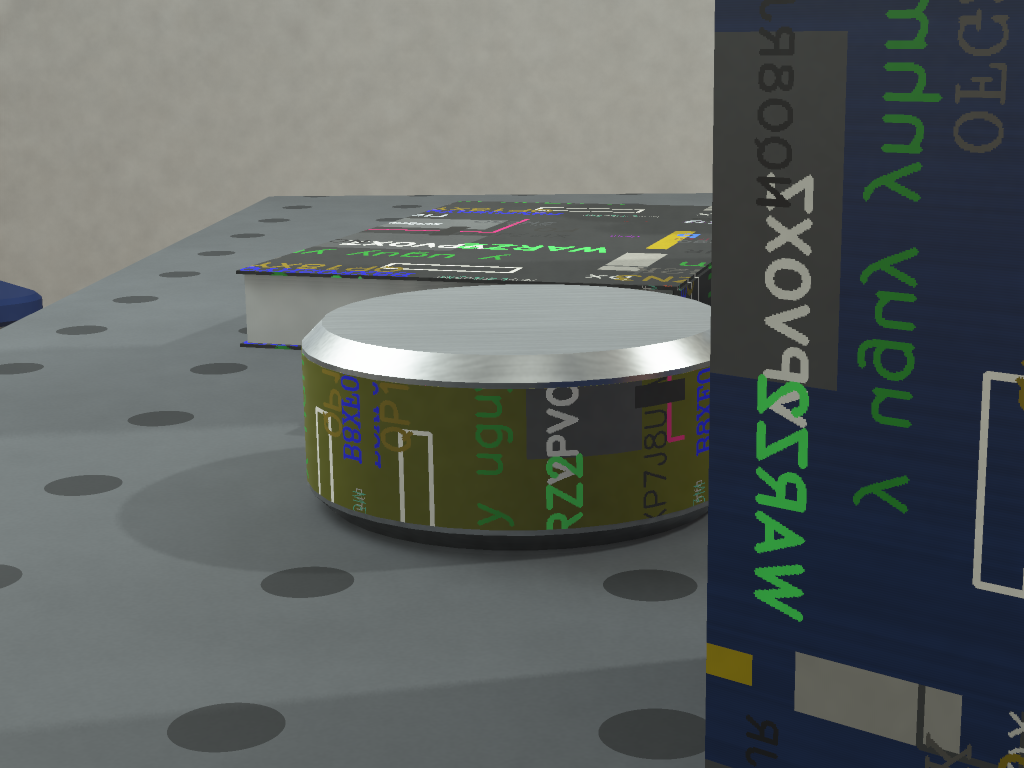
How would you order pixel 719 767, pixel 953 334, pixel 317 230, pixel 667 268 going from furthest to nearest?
pixel 317 230 > pixel 667 268 > pixel 719 767 > pixel 953 334

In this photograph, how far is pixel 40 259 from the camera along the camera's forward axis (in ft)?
13.54

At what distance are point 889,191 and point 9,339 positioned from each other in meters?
0.37

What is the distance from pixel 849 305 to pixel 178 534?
0.537 feet

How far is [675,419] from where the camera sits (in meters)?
0.28

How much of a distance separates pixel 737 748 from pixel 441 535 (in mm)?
104

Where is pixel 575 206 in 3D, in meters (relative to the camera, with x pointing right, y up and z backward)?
(0.024, 0.067, -0.613)

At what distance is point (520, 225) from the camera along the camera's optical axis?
21.96 inches

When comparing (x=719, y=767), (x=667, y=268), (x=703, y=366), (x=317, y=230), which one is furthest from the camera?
(x=317, y=230)

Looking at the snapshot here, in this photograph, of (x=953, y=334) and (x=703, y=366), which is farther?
(x=703, y=366)

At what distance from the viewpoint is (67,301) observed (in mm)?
551

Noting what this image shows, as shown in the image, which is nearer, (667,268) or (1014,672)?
(1014,672)

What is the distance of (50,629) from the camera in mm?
249

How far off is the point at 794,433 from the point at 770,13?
0.146 feet

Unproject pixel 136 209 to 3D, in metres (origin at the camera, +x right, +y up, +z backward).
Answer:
(-0.946, 0.440, -4.068)

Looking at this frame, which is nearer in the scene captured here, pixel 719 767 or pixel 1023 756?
pixel 1023 756

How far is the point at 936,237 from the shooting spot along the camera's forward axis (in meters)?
0.16

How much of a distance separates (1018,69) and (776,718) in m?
0.08

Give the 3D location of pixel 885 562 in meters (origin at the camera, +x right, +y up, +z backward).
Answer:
(0.039, -0.019, -0.170)

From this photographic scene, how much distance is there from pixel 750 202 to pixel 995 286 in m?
0.03

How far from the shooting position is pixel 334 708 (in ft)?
0.72

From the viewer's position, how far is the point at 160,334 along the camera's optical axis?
0.49 meters

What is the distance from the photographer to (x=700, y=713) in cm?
21.6
